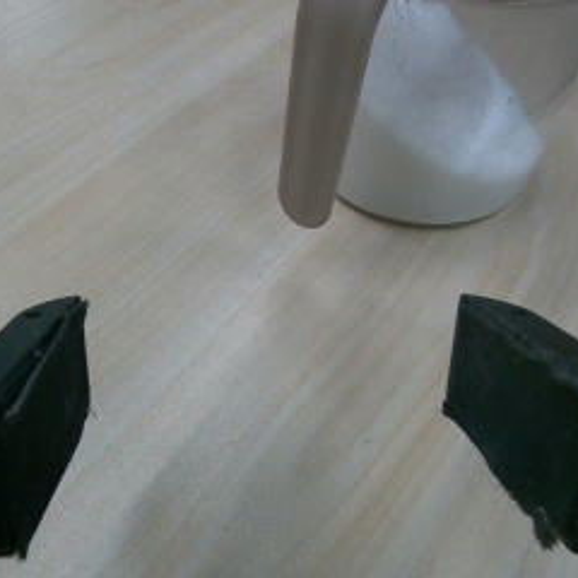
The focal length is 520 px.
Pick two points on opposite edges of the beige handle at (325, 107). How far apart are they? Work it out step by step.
Real span ~ 1.5 cm
Edge pixels: (289, 98), (352, 115)
Span in the image = sqrt((352 - 289)**2 + (115 - 98)**2) = 65 px
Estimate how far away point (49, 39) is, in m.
0.252
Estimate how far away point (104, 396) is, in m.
0.143
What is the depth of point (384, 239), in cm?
17.3
